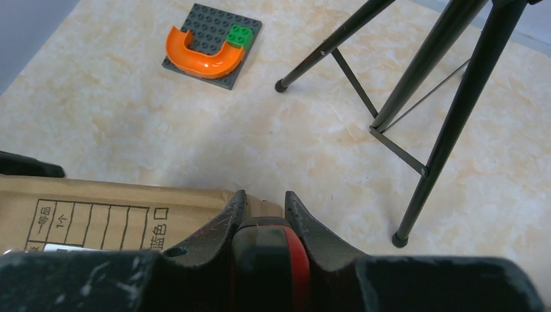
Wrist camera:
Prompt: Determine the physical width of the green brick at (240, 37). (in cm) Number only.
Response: 3.8

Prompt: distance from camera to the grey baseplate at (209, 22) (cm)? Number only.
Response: 46.7

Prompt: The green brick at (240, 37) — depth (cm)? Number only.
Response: 43.1

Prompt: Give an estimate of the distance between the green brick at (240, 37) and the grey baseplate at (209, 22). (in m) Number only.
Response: 0.077

